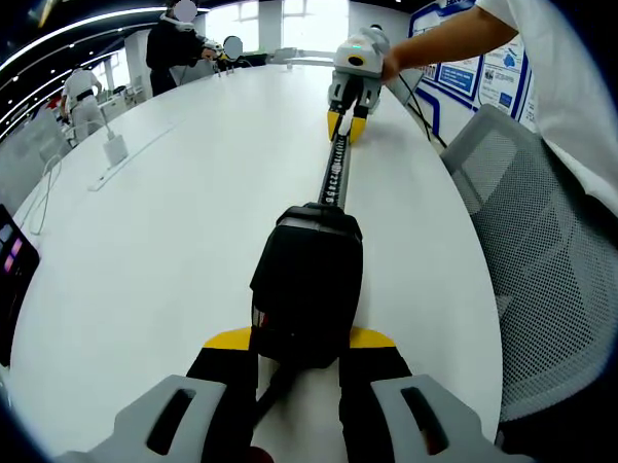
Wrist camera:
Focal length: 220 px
(1) I wonder if the tape measure at (306, 282) is further away from the camera than the spot at pixel (291, 106). (yes/no)
(Use None if it's out of view.)
Solution: no
(2) checking depth order, the spot at pixel (195, 290) or the spot at pixel (483, 191) nearer the camera?
Solution: the spot at pixel (195, 290)
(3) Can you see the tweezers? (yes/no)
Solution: no
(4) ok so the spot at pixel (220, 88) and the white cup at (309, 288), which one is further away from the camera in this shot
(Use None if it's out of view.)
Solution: None
(5) Locate the tabletop with one point. (Use None if it's out of view.)
Solution: (188, 214)
(6) Is the spot at pixel (452, 300) farther from the camera than the spot at pixel (448, 181)? (yes/no)
Solution: no
